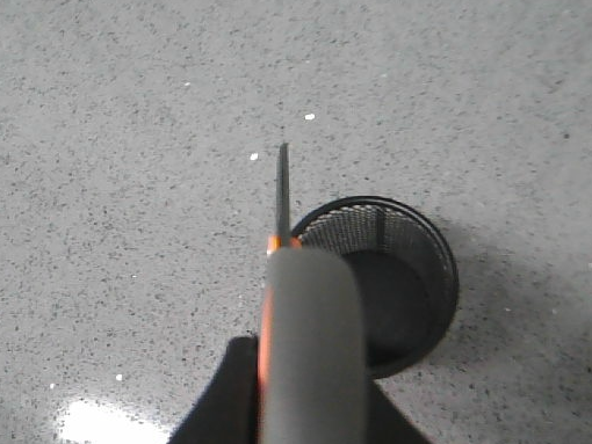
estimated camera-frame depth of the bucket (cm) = 35.8
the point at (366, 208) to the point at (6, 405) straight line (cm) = 27.7
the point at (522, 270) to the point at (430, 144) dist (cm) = 10.5
